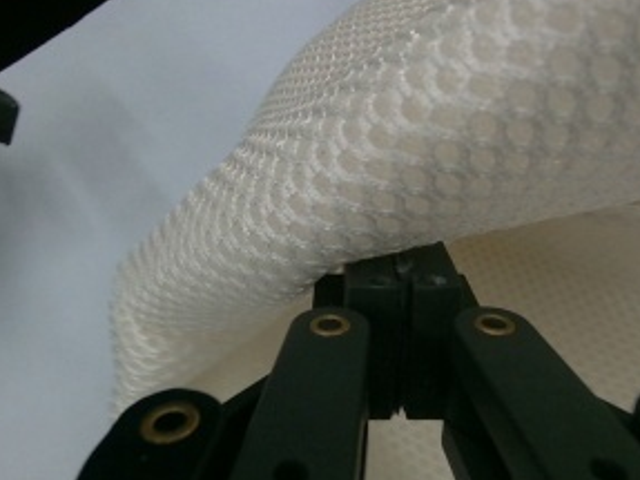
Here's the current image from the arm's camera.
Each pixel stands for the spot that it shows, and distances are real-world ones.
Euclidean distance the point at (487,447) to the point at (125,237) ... 22.5 centimeters.
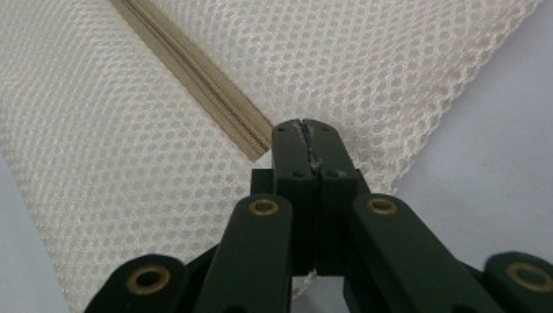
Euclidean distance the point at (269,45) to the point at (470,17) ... 6.0 centimeters.
